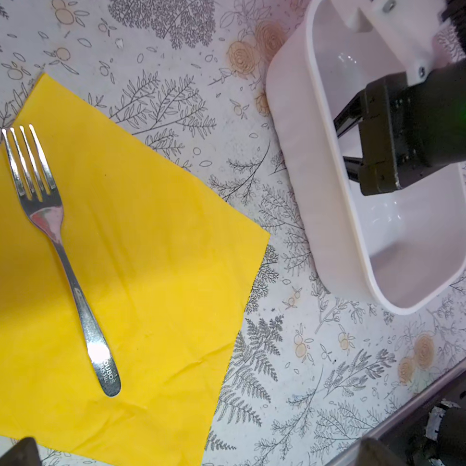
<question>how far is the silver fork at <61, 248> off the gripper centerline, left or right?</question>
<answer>8.5 cm left</answer>
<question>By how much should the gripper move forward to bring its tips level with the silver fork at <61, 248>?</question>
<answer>12.8 cm</answer>
